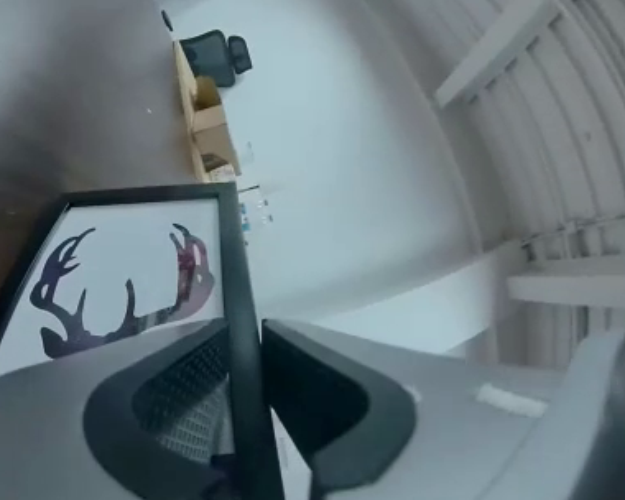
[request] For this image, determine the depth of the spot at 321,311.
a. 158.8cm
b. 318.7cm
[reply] a
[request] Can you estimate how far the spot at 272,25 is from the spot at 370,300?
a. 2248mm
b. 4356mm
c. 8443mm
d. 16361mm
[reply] a
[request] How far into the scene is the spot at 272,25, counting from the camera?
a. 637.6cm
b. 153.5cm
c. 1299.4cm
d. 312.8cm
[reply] b
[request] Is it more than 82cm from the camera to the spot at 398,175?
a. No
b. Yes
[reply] b
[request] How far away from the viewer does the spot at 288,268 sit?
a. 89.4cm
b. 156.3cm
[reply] b
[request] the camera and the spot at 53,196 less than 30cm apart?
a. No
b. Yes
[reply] b
